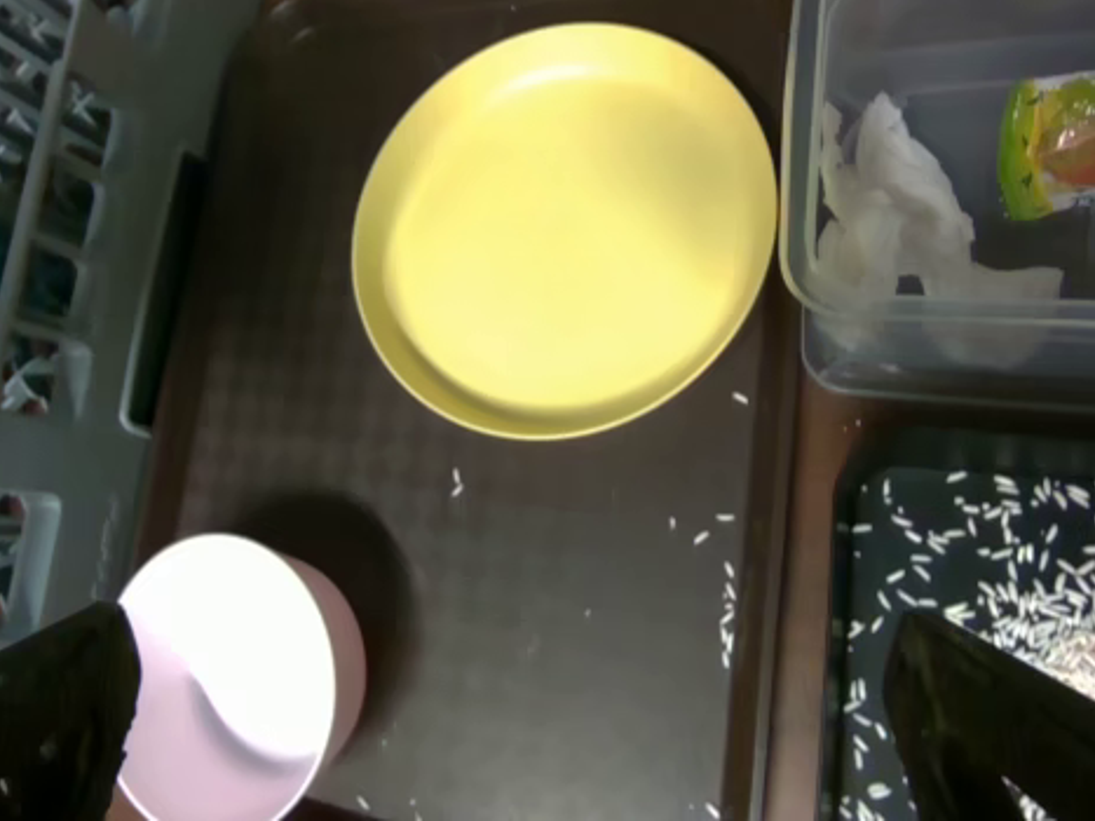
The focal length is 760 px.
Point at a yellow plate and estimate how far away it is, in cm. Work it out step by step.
Pixel: (563, 233)
Endpoints: (407, 388), (720, 75)
Apparent size = √((720 - 407)² + (388 - 75)²) = 443 px
True size ≈ 18.9 cm
Depth = focal length × true size / apparent size = 760 × 18.9 / 443 = 32.4 cm
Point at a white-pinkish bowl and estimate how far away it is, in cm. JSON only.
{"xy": [240, 618], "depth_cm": 35.0}
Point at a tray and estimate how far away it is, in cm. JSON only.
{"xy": [559, 707], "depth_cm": 30.1}
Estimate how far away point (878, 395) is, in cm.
28.2
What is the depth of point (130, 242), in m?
0.367
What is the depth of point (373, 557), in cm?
34.2
